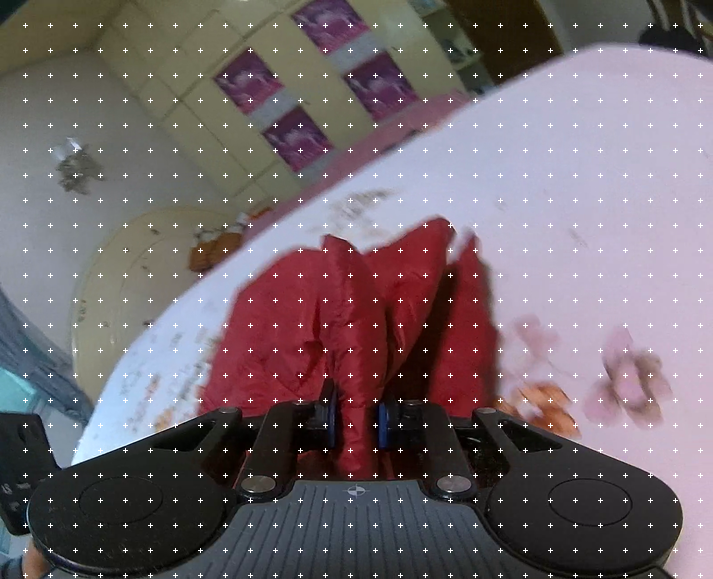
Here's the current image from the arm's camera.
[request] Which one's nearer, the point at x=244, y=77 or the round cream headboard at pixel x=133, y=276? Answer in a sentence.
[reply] The nearer one is the round cream headboard at pixel x=133, y=276.
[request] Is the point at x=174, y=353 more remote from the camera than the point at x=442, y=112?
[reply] no
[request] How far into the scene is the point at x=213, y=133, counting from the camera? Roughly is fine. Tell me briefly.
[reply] Close to 2.2m.
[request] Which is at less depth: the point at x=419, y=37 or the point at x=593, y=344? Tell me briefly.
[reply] Going with the point at x=593, y=344.
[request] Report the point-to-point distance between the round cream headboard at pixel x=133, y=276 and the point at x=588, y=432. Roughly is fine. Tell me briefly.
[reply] 2.0m or so.
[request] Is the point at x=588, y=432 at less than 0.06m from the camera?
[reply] no
